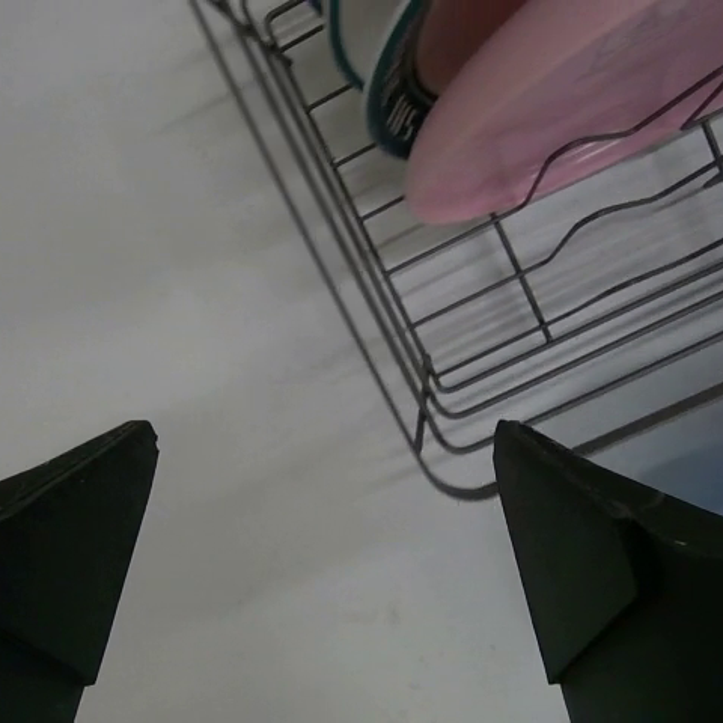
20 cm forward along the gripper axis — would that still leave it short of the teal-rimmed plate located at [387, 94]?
No.
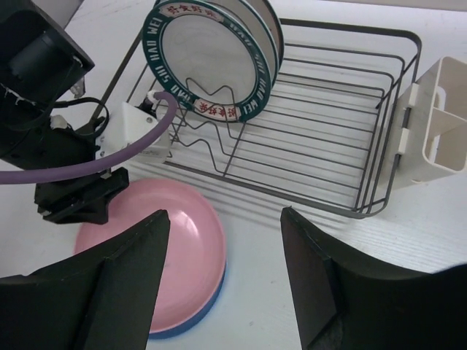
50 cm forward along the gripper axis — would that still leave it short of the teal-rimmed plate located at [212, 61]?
No.
